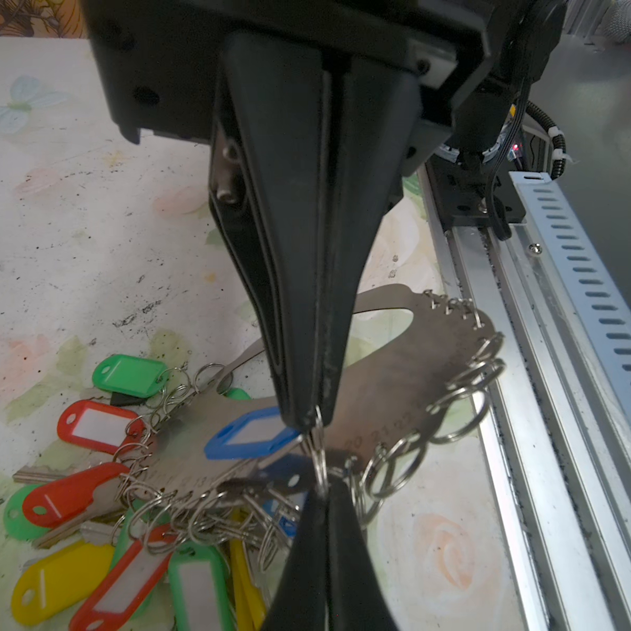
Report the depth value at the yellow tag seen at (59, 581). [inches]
6.1 inches.
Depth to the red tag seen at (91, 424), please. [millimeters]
192 millimeters.
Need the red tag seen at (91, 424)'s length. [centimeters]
4.5 centimeters.
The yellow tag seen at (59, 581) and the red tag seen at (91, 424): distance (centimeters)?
6.5 centimeters.
